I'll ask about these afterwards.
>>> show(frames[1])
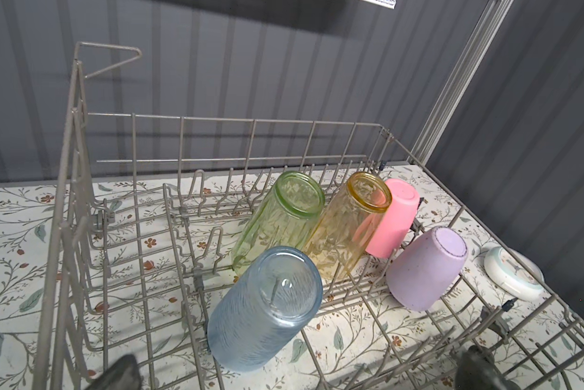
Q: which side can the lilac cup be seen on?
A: right
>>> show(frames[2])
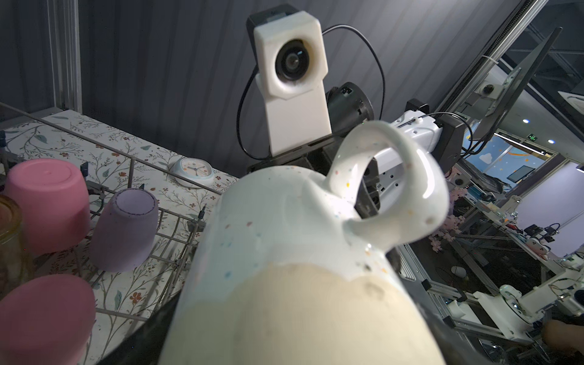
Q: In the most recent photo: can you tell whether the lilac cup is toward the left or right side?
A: left
